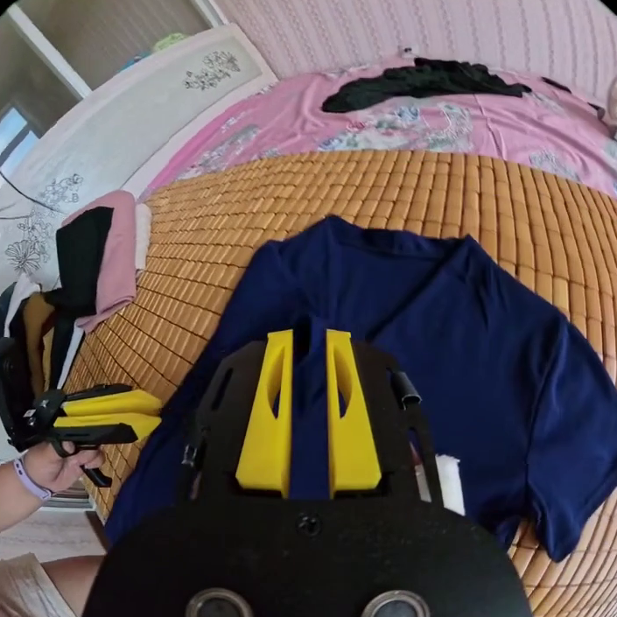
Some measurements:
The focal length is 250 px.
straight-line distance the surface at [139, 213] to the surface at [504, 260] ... 32.8 in
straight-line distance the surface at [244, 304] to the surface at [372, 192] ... 10.4 in
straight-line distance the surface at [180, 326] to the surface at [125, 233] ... 14.3 in
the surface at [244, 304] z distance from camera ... 12.4 in
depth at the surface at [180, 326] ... 14.6 in
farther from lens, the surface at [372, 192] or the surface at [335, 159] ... the surface at [335, 159]
